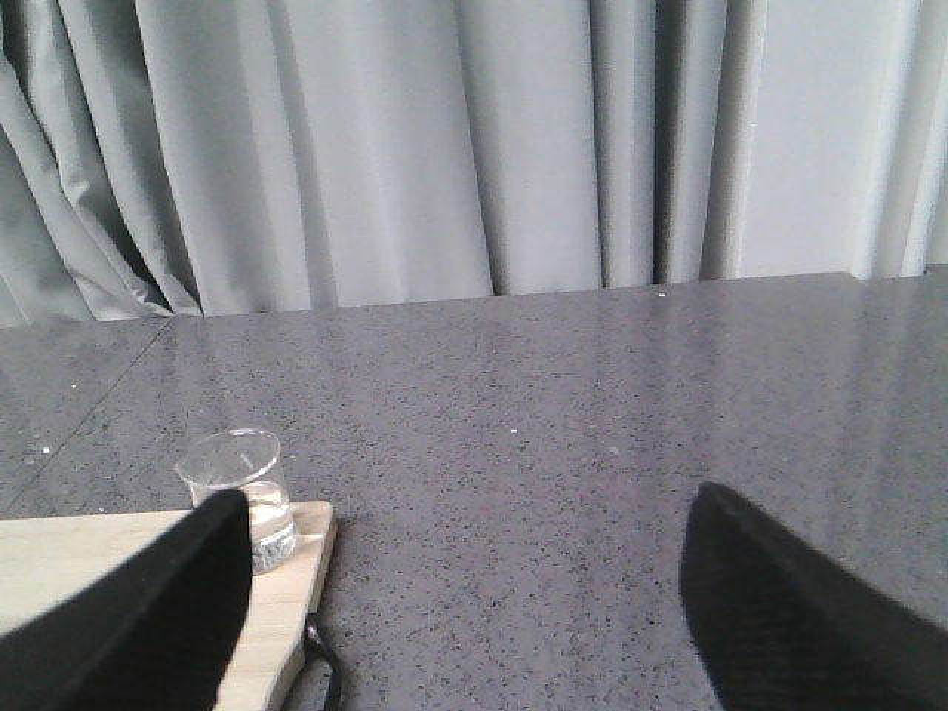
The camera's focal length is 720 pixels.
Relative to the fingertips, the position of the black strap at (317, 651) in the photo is lower.
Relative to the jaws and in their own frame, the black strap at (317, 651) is 0.073 metres left, 0.182 metres down and 0.168 metres forward.
